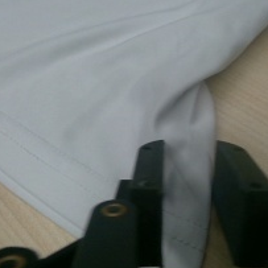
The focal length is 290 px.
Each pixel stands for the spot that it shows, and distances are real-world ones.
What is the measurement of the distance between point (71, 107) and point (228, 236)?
0.312ft

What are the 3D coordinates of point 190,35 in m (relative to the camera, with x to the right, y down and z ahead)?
(0.029, -0.050, 0.144)

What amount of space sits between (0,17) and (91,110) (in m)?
0.096

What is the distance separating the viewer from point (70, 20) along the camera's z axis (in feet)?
0.555

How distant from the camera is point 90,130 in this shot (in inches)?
5.29

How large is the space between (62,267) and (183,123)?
0.063m

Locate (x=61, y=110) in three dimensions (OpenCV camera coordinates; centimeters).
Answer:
(-3.5, -1.1, 14.3)

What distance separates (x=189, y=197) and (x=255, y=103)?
0.187ft

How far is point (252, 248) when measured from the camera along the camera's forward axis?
0.069 metres

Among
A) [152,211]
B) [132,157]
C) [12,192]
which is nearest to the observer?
[152,211]

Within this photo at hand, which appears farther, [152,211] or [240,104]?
[240,104]

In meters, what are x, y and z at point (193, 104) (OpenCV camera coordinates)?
(0.023, -0.011, 0.111)

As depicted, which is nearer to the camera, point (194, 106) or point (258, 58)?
point (194, 106)

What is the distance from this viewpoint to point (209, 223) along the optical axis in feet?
0.286

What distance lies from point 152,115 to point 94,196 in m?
0.041

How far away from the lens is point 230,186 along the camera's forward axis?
0.250 ft

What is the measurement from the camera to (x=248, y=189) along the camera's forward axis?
66 millimetres

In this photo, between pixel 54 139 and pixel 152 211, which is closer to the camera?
pixel 152 211

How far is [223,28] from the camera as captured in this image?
14.1 centimetres

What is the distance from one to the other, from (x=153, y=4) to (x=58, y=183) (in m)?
0.108

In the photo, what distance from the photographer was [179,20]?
0.150 metres

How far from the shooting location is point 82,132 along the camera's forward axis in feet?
0.441

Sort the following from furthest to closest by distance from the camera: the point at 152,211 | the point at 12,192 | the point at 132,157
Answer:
the point at 12,192, the point at 132,157, the point at 152,211
